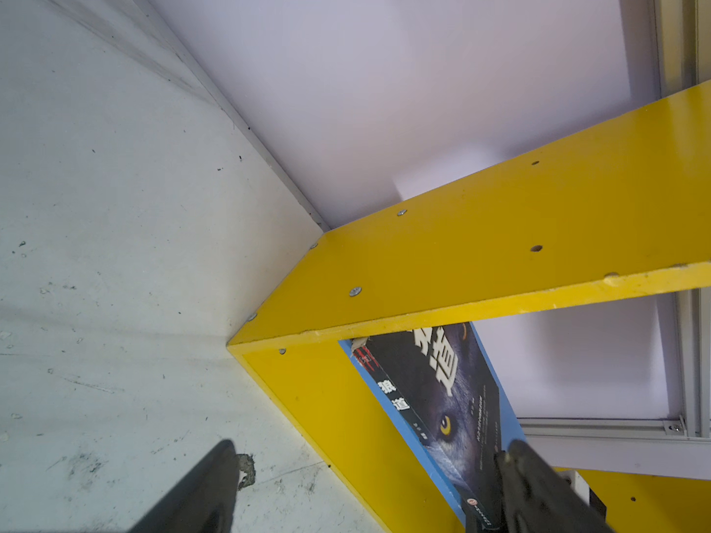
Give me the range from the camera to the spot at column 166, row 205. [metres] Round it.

0.31 metres.

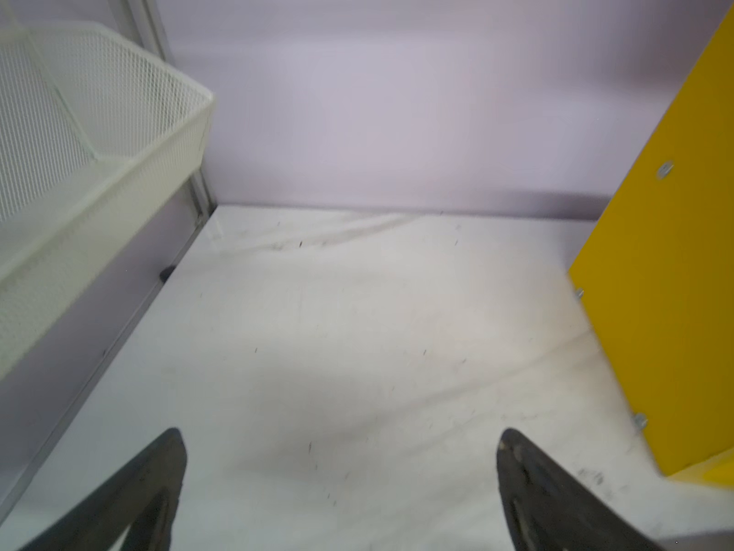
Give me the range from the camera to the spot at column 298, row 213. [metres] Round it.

0.45 metres.

